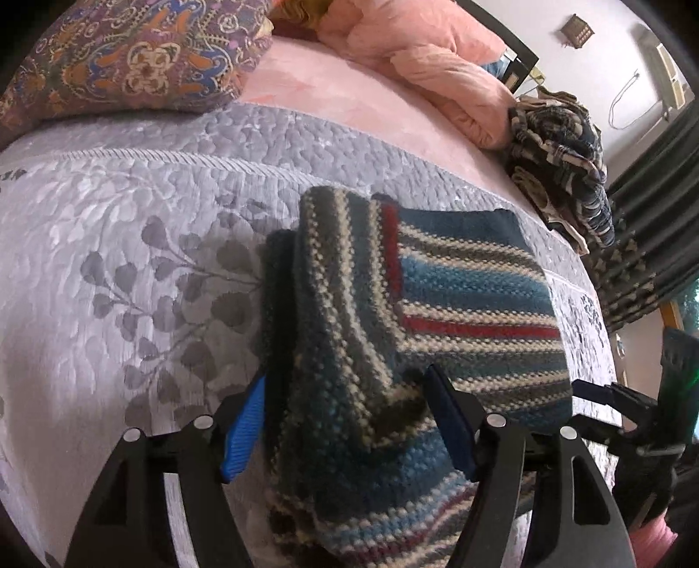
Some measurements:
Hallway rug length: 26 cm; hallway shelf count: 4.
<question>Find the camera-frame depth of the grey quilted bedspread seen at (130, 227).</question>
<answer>around 14.9 cm</answer>
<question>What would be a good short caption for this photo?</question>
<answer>Robot gripper over striped knitwear on a bed</answer>
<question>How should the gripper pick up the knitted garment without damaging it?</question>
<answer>Grip a thick fold of the fabric gently and lift slowly so the yarn doesn't snag or stretch.</answer>
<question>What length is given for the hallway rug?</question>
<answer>26 cm</answer>
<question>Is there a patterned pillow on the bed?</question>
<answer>Yes, a pillow with an ornate pattern is lying on the bed.</answer>
